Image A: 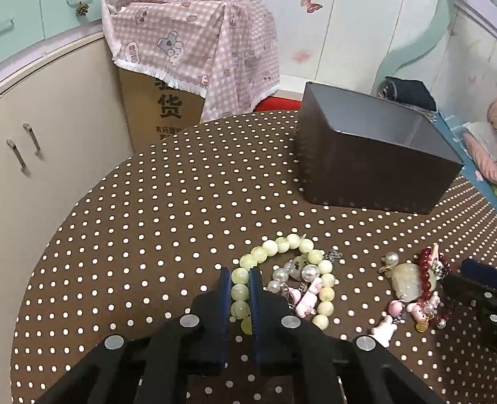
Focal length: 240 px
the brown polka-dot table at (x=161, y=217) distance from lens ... 0.17 meters
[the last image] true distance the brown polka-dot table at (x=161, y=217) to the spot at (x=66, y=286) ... 0.09 meters
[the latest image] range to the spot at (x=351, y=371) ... 0.06 meters
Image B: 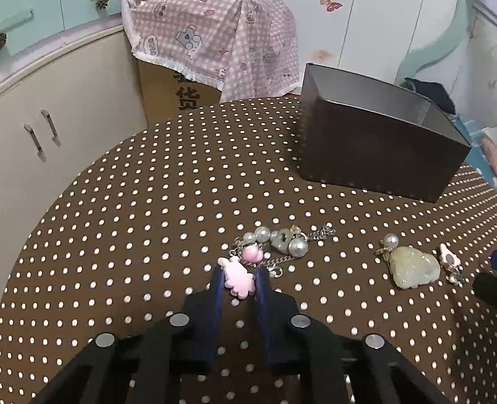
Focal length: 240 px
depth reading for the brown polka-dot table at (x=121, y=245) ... 0.14 meters
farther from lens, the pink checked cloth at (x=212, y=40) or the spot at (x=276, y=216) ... the pink checked cloth at (x=212, y=40)
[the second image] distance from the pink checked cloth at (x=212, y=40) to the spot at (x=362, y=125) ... 0.69 meters
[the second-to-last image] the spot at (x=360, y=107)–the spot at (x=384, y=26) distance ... 1.42 meters
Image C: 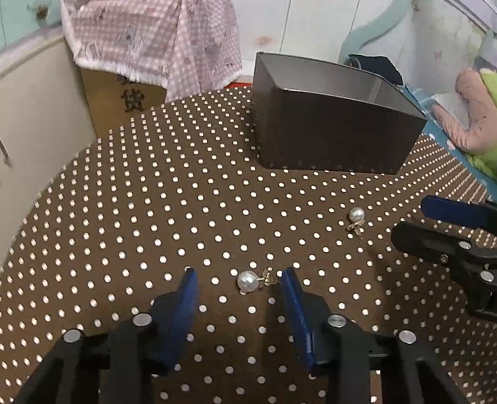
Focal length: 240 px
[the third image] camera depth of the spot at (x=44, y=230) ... 0.13 meters
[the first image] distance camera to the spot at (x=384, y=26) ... 1.00 meters
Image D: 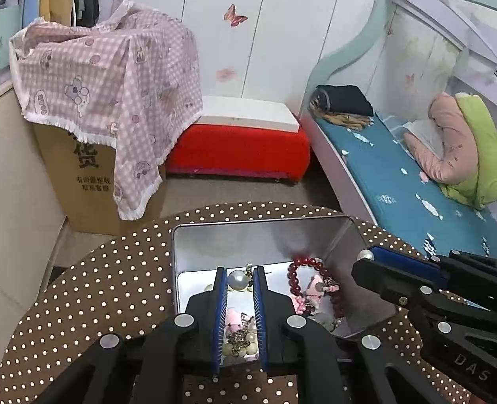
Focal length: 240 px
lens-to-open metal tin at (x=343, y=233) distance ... 0.20 meters
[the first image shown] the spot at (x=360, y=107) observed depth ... 0.22 meters
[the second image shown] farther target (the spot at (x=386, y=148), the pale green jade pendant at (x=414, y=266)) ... the spot at (x=386, y=148)
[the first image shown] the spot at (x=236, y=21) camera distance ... 0.65 meters
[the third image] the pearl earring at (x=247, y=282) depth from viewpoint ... 0.12 meters
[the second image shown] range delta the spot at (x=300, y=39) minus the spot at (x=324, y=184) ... 1.01 meters
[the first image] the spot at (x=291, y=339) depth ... 0.07 meters
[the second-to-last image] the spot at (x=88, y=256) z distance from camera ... 0.13 meters
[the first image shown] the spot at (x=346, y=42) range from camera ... 1.16 meters
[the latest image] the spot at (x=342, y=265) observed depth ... 0.20 meters
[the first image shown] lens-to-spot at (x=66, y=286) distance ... 0.12 meters
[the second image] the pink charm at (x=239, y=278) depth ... 0.13 meters
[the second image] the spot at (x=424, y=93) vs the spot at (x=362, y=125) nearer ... the spot at (x=362, y=125)
